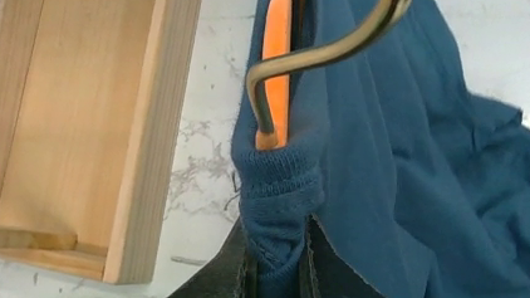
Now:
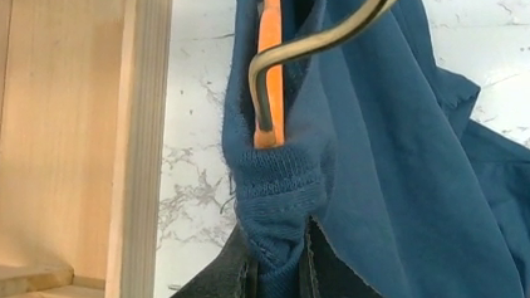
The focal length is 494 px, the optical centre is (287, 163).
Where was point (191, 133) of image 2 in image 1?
[210, 107]
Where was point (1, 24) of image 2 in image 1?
out of view
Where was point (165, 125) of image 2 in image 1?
[185, 98]
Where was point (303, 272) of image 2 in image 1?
on the gripper
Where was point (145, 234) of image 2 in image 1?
[153, 201]
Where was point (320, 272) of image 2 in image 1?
on the gripper
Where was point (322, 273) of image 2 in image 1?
on the gripper
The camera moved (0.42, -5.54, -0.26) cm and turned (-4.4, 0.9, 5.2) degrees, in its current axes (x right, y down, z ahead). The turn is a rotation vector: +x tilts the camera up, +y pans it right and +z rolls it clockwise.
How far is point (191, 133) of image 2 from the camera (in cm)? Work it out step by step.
In image 1: (210, 107)
Lens distortion: small
Without the rotation = (210, 107) rotated by (4.4, -0.9, -5.2) degrees = (195, 76)
Shift in y = 76 - 133 = -57 px
Pixels from centre = 76 - 163 = -87 px
Depth = (focal length * move down - pixels from centre * move ahead) / shift = (494 * (-5.54) - (-87) * (-0.26)) / (-57) = (-2736.76 - 22.62) / (-57) = -2759.38 / (-57) = 48.4 cm
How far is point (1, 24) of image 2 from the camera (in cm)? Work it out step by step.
In image 1: out of view, so can't triangulate
Estimated depth: about 56.3 cm
